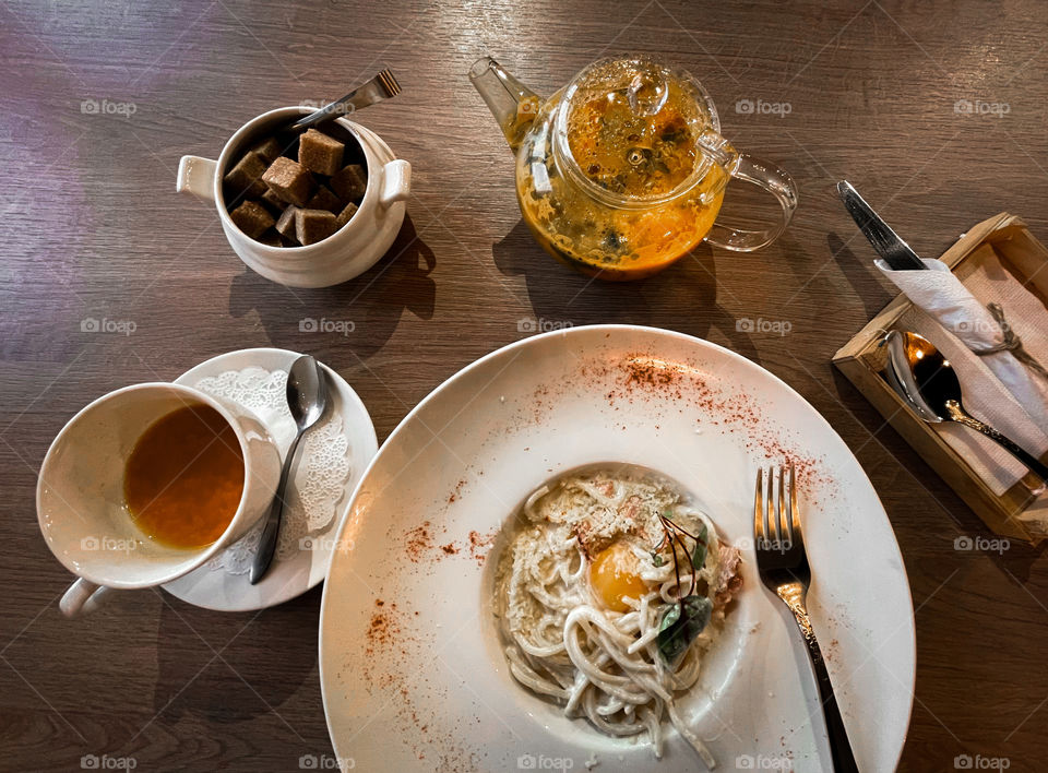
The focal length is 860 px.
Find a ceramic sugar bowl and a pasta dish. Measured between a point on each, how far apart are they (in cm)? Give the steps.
Ceramic sugar bowl: at (270, 207), depth ≈ 46.2 cm
Pasta dish: at (615, 599), depth ≈ 45.6 cm
Difference across the image ≈ 27.8 cm
Depth difference = 46.2 − 45.6 = 0.6 cm
Straight-line distance = √(difference across the image² + depth difference²) = √(27.8² + 0.6²) = 27.8 cm
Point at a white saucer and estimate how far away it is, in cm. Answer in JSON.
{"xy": [312, 549], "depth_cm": 45.5}
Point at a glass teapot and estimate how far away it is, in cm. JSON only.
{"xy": [623, 167], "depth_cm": 42.0}
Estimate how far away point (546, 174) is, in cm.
43.8
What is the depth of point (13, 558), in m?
0.499
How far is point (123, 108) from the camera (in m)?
0.532
